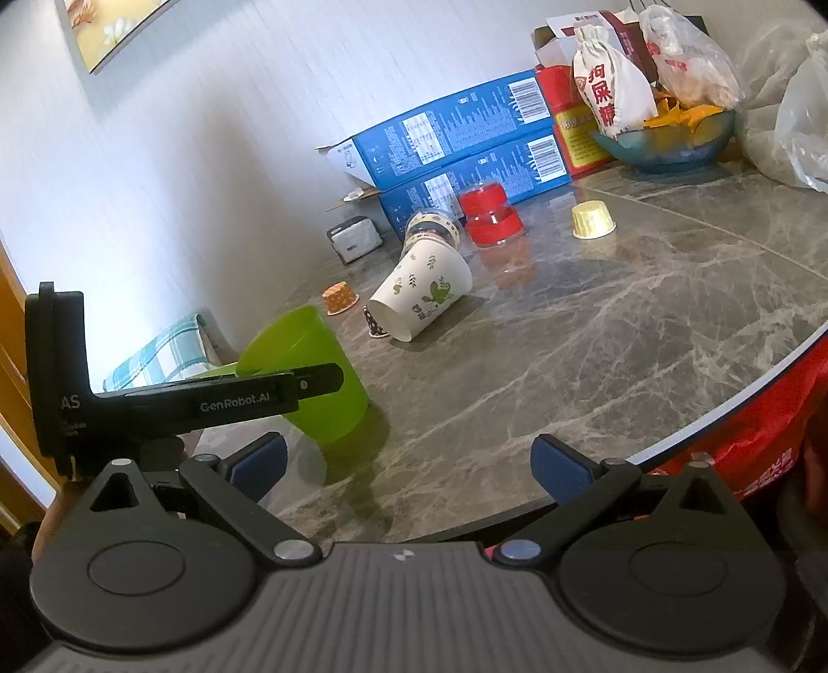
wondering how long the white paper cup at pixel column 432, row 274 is The true length of the white paper cup at pixel column 432, row 274, not its pixel size, is 0.100 meters.
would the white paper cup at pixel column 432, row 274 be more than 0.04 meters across yes
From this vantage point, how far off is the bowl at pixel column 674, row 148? Measured from the camera, the bowl at pixel column 674, row 148 is 0.370 meters away.
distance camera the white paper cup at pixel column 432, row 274 The white paper cup at pixel column 432, row 274 has a depth from the camera of 0.340 meters.
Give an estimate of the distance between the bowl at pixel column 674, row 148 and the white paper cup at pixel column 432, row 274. The vector from the bowl at pixel column 674, row 148 to the white paper cup at pixel column 432, row 274 has a length of 0.382 meters.
